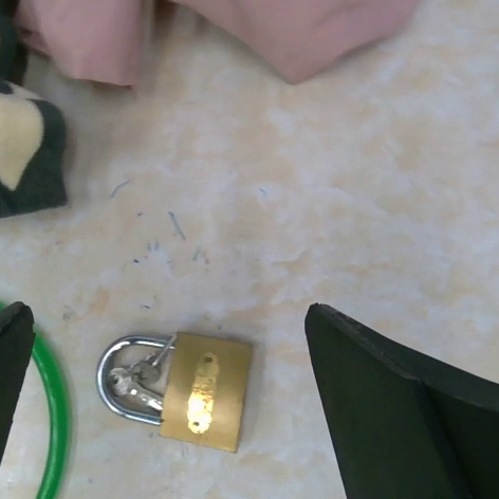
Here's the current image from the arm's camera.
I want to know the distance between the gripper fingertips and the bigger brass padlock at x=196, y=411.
16 cm.

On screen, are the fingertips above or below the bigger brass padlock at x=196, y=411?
Above.

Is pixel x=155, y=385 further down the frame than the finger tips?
Yes.

